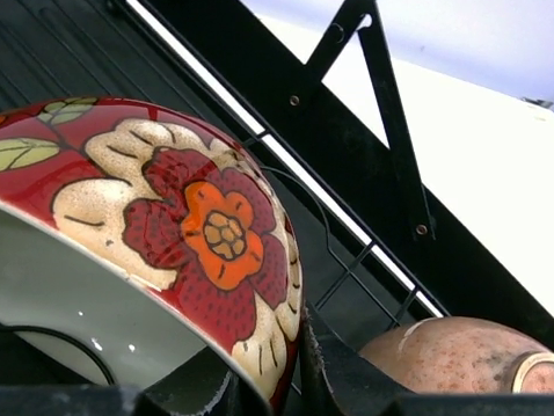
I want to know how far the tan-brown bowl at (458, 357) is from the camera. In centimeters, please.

16.8

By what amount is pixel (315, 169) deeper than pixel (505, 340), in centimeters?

8.3

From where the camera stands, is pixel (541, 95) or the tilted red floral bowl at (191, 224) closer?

tilted red floral bowl at (191, 224)

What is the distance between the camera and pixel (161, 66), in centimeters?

29.2

